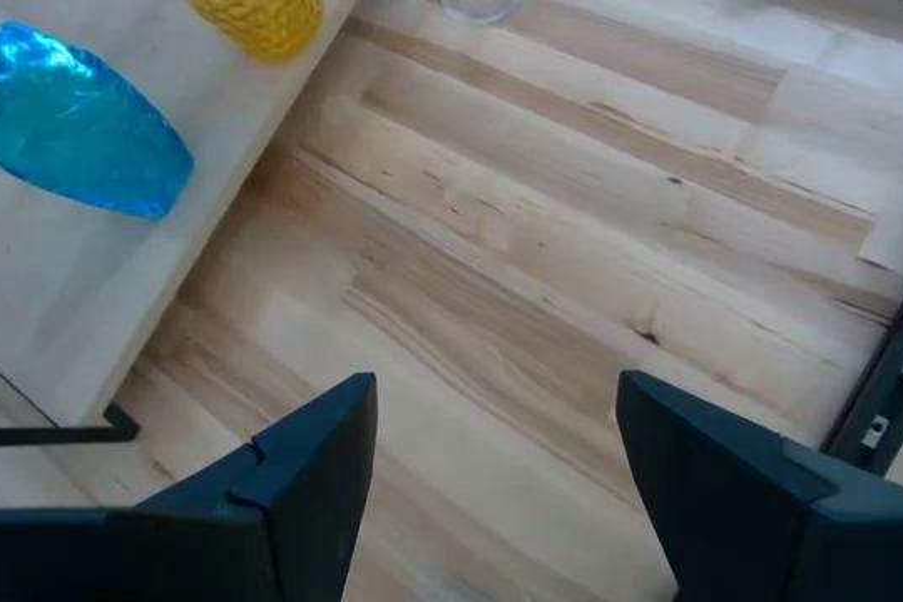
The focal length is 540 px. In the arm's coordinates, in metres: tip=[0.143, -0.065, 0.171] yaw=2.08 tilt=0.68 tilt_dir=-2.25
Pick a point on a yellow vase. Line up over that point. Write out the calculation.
Yellow vase: pixel (270, 25)
Where the gripper would land: (579, 426)
Gap right in the picture ≈ -0.154 m
Gap up in the picture ≈ 0.220 m
Picture right, in the arm's axes = (cos(yaw), sin(yaw)) = (cos(2.08), sin(2.08)) = (-0.487, 0.873)
Picture up, in the arm's axes = (-sin(yaw), cos(yaw)) = (-0.873, -0.487)
Move = gap right × picture right + gap up × picture up = -0.154 × (-0.487, 0.873) + 0.220 × (-0.873, -0.487) = (-0.117, -0.242) m
Goal = tip + move = (0.143, -0.065) + (-0.117, -0.242) = (0.026, -0.307) m
Length of the move = √((-0.117)² + (-0.242)²) = 0.269 m
Lined up before moving (within 0.02 m)? 0.269 ≥ 0.02, so no
